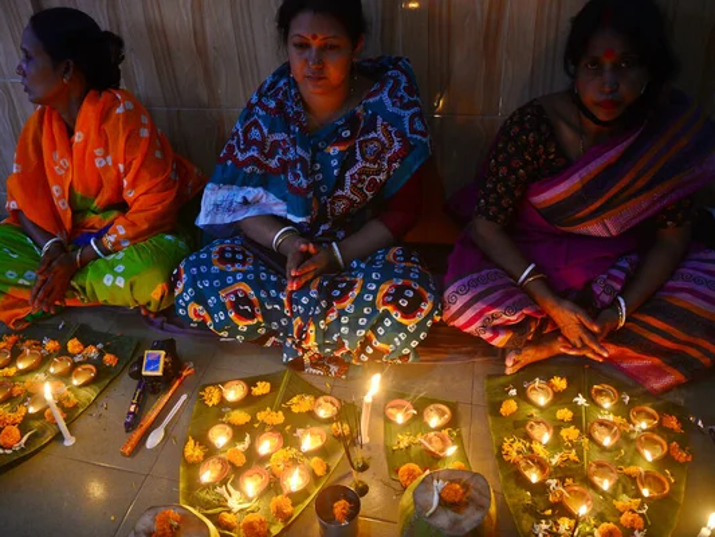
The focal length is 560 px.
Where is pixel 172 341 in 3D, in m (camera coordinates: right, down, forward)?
(-0.84, 0.33, 2.54)

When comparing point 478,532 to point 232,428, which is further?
point 232,428

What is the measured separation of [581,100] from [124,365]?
7.68ft

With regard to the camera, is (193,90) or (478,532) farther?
(193,90)

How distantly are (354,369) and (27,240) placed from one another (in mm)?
1915

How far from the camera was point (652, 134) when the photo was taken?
229cm

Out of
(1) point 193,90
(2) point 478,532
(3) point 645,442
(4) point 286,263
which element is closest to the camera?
(2) point 478,532

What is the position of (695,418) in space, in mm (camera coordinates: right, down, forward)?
(1352, 598, 2260)

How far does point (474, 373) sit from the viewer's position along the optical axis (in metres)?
2.52

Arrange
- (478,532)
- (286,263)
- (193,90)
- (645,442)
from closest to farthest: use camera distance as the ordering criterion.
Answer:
(478,532) → (645,442) → (286,263) → (193,90)

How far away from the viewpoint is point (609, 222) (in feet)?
7.89

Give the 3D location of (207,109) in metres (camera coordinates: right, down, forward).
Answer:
(-0.89, -0.94, 3.30)

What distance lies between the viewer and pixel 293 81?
2.59 m

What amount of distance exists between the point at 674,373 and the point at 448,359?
93 cm

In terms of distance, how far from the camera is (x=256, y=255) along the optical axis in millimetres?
2730

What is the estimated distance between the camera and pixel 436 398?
7.91ft

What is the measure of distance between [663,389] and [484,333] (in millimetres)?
768

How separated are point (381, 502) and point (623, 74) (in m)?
1.81

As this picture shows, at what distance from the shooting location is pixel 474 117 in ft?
9.83

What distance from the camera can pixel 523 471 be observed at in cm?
203

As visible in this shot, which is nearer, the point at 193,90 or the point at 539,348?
the point at 539,348

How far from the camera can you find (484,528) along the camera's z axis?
4.99ft

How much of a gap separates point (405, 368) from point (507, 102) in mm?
1470
